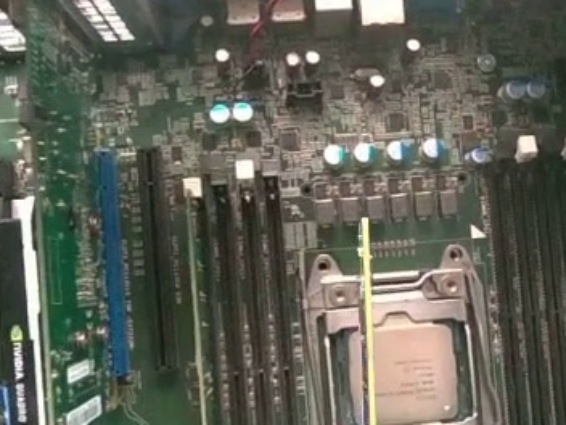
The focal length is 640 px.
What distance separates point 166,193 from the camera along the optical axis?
268 millimetres

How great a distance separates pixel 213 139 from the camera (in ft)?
0.893

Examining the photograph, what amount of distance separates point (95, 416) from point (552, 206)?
201 millimetres

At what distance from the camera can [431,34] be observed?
27.5 centimetres

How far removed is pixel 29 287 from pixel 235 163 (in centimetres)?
10.2

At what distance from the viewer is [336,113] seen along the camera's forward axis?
0.894ft

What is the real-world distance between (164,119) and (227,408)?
0.401ft

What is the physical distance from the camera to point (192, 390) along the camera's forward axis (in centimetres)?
26.2

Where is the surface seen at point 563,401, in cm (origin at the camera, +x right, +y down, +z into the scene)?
(11.8, 8.0, 25.6)

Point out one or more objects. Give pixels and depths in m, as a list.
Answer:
- CPU socket (404,380): 0.253 m
- black oblong card (23,337): 0.196 m

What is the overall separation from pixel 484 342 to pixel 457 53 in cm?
12.4

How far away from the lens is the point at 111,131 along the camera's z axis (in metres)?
0.274

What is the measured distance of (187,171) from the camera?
27.1 centimetres

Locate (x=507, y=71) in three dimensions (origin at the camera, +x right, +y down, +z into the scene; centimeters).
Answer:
(9.8, -6.1, 27.3)

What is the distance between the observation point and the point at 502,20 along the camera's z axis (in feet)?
0.900
